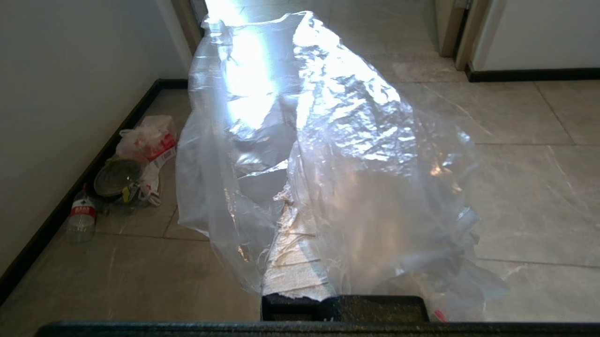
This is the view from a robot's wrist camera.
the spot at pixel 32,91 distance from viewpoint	858 millimeters.
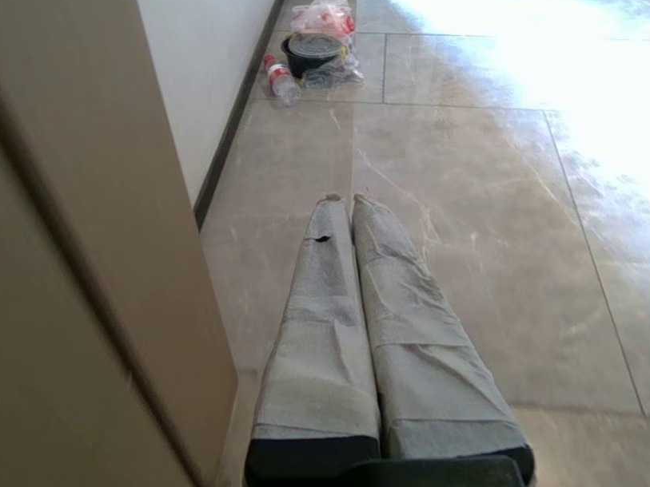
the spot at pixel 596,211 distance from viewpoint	1084 millimeters.
